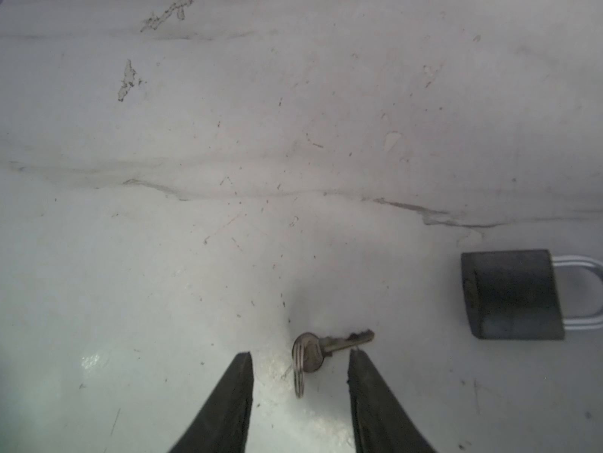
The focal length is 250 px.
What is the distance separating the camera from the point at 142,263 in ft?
0.492

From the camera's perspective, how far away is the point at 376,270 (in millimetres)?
121

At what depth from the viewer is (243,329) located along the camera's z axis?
0.132 m

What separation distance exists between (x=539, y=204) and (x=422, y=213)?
4.6cm

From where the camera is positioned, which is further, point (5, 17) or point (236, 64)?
point (5, 17)

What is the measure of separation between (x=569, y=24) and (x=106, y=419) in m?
0.299

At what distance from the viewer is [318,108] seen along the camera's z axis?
0.137 metres

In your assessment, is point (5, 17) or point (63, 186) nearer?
point (63, 186)

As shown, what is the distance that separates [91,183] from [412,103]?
20.1 cm

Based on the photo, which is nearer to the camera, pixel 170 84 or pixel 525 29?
pixel 525 29

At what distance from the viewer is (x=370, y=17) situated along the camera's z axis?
0.136 meters

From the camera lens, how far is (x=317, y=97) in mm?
137

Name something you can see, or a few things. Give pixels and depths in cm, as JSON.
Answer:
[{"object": "dark padlock", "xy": [511, 293], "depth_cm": 9.9}, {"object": "key", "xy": [325, 350], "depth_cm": 12.2}]

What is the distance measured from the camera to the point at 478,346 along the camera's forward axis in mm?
110

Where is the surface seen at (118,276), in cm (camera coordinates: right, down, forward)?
(-11.0, 2.8, 15.3)

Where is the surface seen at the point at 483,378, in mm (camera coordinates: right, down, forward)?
(75, 59, 108)

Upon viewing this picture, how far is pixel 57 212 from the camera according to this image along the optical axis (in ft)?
0.555

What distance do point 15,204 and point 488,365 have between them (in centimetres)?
29.9
